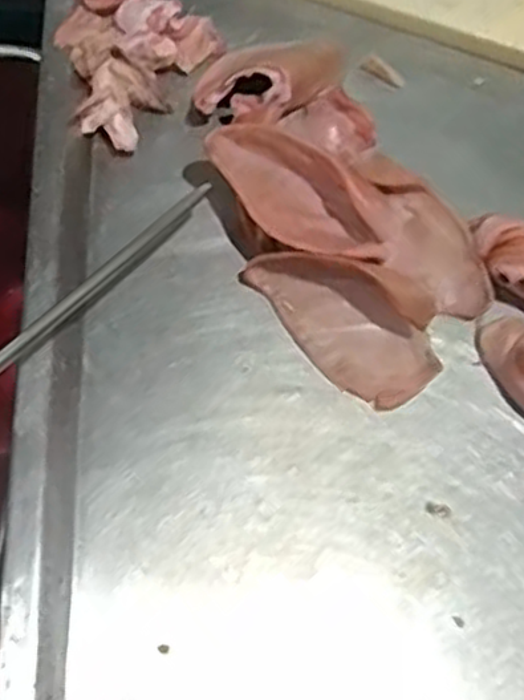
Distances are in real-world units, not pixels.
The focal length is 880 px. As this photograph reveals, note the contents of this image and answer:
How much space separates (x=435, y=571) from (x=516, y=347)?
192 mm

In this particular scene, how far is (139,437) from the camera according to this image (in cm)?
69.8

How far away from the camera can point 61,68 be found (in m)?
0.792

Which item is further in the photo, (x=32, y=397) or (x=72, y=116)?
(x=72, y=116)

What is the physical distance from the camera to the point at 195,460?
70.2 centimetres

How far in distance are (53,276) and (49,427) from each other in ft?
0.418

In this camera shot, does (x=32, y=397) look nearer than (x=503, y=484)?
Yes

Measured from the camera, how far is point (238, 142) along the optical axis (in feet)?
2.451

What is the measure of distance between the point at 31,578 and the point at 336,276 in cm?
34.2

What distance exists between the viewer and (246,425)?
2.364 feet

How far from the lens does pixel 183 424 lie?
0.710m

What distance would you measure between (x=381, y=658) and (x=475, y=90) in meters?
0.527

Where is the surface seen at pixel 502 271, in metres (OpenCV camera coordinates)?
(0.196, -0.065, 0.765)

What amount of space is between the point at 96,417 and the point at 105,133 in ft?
0.866

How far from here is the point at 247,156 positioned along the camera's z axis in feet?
2.454

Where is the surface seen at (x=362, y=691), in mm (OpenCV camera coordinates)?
(72, 252, 667)

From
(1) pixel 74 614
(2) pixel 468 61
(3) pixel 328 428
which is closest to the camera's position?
(1) pixel 74 614

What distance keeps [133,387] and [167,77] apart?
0.302 m

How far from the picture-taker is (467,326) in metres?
0.787

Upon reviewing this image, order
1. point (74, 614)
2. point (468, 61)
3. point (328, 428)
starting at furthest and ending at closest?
point (468, 61) → point (328, 428) → point (74, 614)

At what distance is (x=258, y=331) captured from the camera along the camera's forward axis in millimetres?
749

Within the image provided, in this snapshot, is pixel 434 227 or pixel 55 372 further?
pixel 434 227

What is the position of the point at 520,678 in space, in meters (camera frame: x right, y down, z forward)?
(0.188, 0.242, 0.683)
